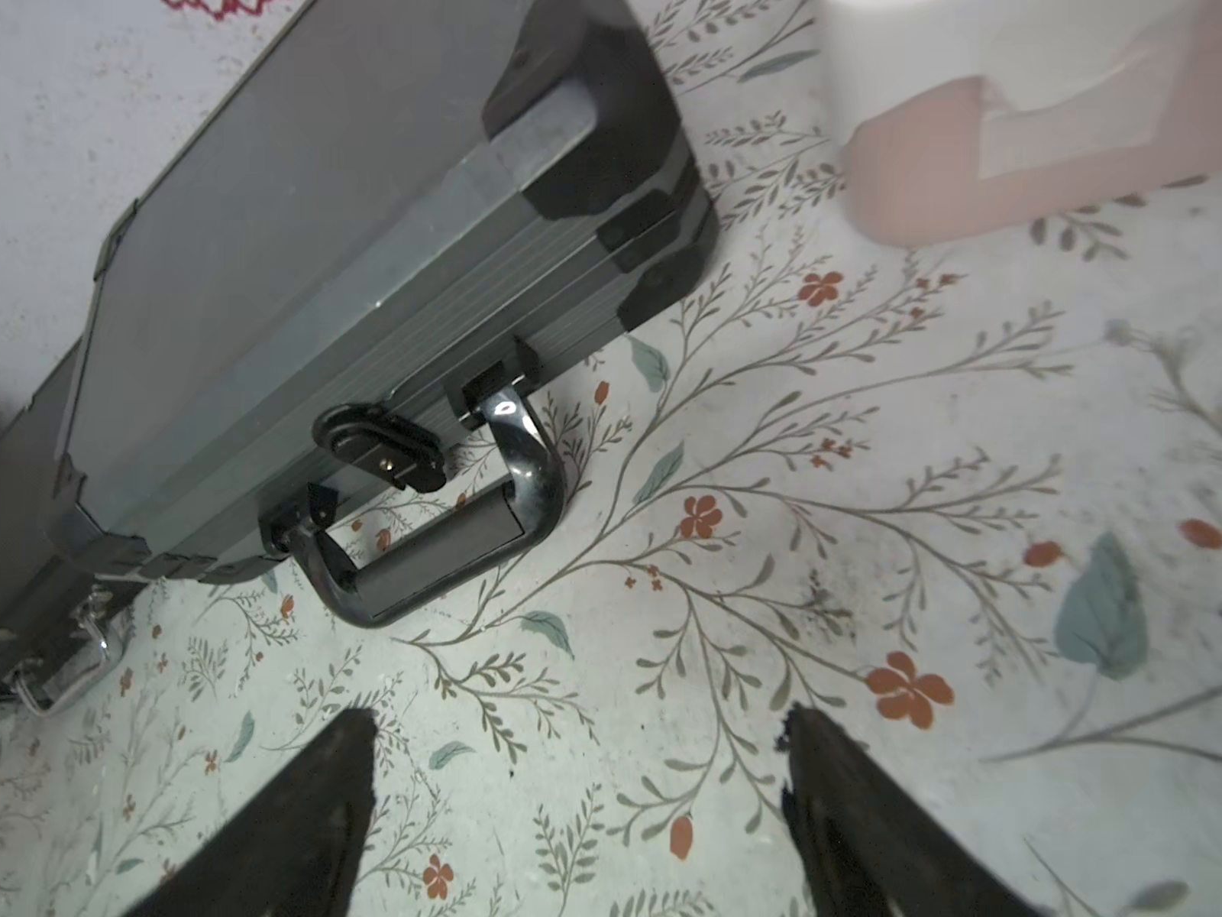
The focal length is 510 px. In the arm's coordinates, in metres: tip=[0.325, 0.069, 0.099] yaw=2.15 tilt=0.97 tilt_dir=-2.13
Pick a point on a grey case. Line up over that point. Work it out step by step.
Grey case: pixel (431, 208)
Spot straight below the gripper: (723, 714)
Error right in the picture: about -0.047 m
Error up in the picture: about 0.131 m
Picture right, in the arm's axes = (cos(yaw), sin(yaw)) = (cos(2.15), sin(2.15)) = (-0.547, 0.837)
Picture up, in the arm's axes = (-sin(yaw), cos(yaw)) = (-0.837, -0.547)
Move = error right * picture right + error up * picture up = -0.047 * (-0.547, 0.837) + 0.131 * (-0.837, -0.547) = (-0.084, -0.111) m
New position = tip + move = (0.325, 0.069) + (-0.084, -0.111) = (0.241, -0.042) m
Length of the move = sqrt((-0.084)^2 + (-0.111)^2) = 0.139 m
Lined up before moving (within 0.02 m)? 0.139 >= 0.02, so no
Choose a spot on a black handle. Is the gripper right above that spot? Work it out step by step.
Black handle: pixel (488, 529)
Spot straight below the gripper: (723, 714)
Error right in the picture: about -0.084 m
Error up in the picture: about 0.061 m
Picture right, in the arm's axes = (cos(yaw), sin(yaw)) = (cos(2.15), sin(2.15)) = (-0.547, 0.837)
Picture up, in the arm's axes = (-sin(yaw), cos(yaw)) = (-0.837, -0.547)
Move = error right * picture right + error up * picture up = -0.084 * (-0.547, 0.837) + 0.061 * (-0.837, -0.547) = (-0.005, -0.104) m
New position = tip + move = (0.325, 0.069) + (-0.005, -0.104) = (0.320, -0.035) m
Length of the move = sqrt((-0.005)^2 + (-0.104)^2) = 0.104 m
Lined up (within 0.02 m)? 0.104 >= 0.02, so no
